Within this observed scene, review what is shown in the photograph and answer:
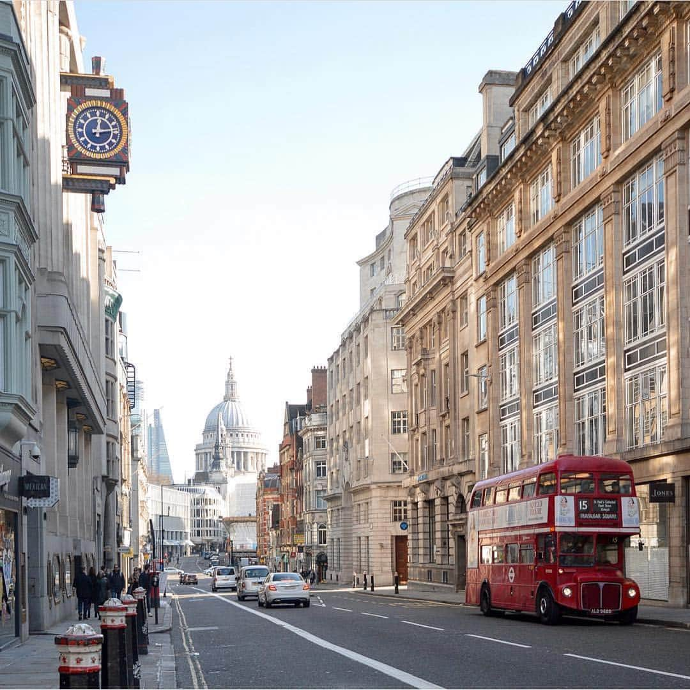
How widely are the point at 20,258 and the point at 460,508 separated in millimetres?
41772

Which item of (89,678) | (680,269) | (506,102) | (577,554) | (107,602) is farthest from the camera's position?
(506,102)

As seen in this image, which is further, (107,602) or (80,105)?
(80,105)

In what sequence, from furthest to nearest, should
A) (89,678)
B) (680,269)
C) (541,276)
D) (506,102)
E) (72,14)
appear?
(506,102), (541,276), (72,14), (680,269), (89,678)

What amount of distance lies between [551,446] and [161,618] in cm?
1696

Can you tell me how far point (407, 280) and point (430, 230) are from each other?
6.56 metres

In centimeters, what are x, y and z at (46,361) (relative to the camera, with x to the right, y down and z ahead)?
(-783, 43, 3114)

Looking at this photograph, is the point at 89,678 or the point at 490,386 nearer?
the point at 89,678

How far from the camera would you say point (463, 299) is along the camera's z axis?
62.2 m

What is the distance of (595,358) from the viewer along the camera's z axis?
40906mm

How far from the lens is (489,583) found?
33.0m

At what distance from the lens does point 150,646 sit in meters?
23.6

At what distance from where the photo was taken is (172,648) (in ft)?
76.1

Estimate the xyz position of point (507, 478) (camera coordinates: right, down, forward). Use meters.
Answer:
(4.34, 3.57, 31.72)

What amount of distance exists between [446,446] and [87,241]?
991 inches

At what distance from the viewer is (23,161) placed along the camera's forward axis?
76.9 ft

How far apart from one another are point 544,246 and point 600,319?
753 centimetres

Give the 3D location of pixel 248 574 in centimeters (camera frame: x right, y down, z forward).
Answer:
(-441, 1044, 5419)

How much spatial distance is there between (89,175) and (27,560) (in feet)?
36.1

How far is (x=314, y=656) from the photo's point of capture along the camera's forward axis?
750 inches

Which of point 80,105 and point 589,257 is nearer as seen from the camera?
point 80,105

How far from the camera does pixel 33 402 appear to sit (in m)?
27.6

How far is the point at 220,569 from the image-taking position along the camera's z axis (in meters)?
77.7
